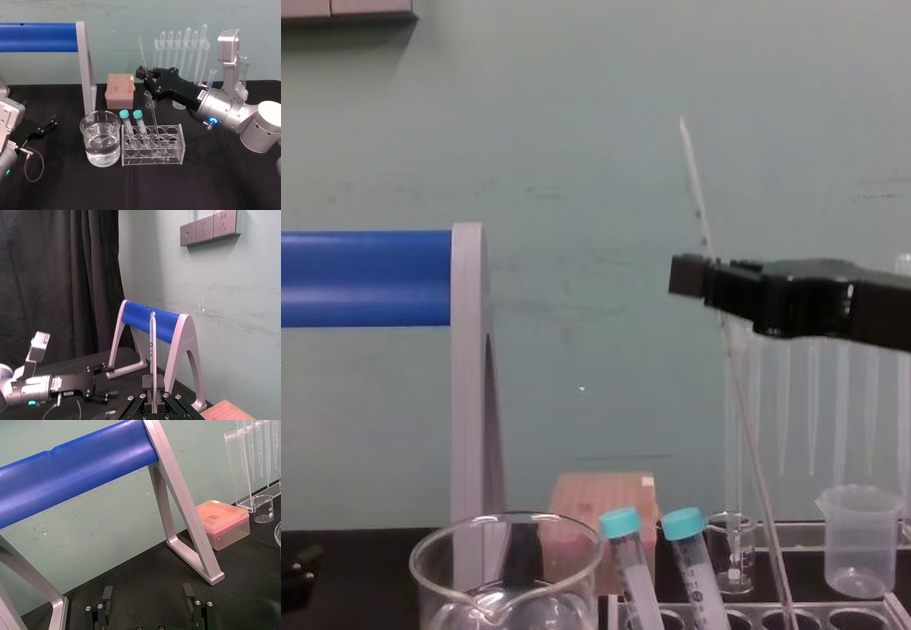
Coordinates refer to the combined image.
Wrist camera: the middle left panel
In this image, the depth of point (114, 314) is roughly 1.089 metres.
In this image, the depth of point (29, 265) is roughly 1.073 metres.
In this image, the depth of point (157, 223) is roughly 0.954 metres.
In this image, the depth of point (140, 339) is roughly 0.666 metres.
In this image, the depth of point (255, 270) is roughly 0.571 metres.
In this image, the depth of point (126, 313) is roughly 0.574 metres.
